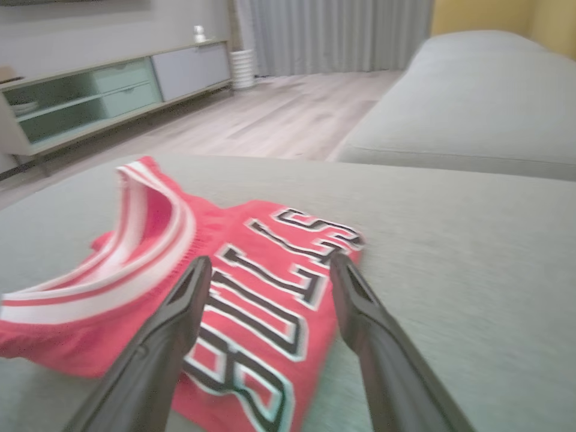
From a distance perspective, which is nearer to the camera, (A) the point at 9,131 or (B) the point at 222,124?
(A) the point at 9,131

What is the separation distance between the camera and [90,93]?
1798mm

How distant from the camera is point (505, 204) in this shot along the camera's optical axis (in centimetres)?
26.8

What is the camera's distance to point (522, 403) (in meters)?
0.130

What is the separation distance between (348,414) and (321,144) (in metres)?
1.503

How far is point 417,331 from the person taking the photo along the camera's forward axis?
164 mm

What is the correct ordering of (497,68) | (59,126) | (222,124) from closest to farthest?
(497,68), (59,126), (222,124)

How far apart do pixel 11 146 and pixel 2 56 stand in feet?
1.639

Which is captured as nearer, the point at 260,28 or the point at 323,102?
the point at 323,102

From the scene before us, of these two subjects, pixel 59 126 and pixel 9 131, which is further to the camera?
pixel 59 126

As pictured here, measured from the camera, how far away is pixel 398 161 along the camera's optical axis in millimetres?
530

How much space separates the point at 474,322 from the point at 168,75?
257.4 centimetres

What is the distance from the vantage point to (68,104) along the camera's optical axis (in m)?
1.669

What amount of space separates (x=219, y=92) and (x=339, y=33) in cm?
143.2

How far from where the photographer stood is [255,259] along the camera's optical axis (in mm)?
173

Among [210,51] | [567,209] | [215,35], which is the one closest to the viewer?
[567,209]

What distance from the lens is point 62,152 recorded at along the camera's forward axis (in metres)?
1.936

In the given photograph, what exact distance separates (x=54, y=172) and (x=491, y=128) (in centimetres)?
208.7

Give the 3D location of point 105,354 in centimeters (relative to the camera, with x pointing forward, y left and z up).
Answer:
(14.2, 9.6, -7.3)

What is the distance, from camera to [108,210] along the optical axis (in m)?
0.339

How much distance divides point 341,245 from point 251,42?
4011mm

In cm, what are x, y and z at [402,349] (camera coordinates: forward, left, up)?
(6.8, -2.6, -3.1)

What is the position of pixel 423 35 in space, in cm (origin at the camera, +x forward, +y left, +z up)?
(301.7, -129.8, 172.6)
